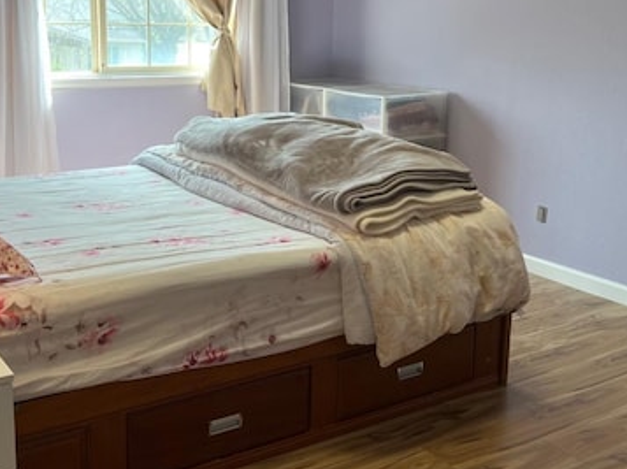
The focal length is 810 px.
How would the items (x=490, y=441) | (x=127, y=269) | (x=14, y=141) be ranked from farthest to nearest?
(x=14, y=141) > (x=490, y=441) > (x=127, y=269)

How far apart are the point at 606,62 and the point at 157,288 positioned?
253 centimetres

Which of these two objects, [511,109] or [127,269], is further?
[511,109]

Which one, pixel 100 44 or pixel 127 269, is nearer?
pixel 127 269

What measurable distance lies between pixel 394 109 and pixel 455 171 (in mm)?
1632

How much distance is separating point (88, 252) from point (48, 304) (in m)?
0.36

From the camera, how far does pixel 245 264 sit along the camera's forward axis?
7.41ft

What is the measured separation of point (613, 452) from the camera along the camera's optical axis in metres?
2.57

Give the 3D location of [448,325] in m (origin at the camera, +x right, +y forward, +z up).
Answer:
(0.41, 2.53, -0.27)

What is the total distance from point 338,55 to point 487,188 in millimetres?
1448

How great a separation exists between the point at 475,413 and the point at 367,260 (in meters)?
0.72

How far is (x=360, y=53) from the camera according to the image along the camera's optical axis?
16.6 ft

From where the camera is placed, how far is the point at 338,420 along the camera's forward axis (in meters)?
2.57

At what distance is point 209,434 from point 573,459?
1.08 m

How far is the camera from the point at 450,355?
2.80 m

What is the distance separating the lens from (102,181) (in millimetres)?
3175

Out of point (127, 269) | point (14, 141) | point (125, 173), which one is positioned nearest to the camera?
point (127, 269)

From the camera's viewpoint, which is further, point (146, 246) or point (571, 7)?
point (571, 7)

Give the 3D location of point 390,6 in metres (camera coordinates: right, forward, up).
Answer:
(0.46, 4.79, 1.36)

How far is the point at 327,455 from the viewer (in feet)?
8.11

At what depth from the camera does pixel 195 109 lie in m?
4.86

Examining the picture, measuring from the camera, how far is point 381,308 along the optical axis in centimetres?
241

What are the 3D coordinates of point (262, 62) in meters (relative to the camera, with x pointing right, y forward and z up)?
(-0.31, 4.81, 1.03)
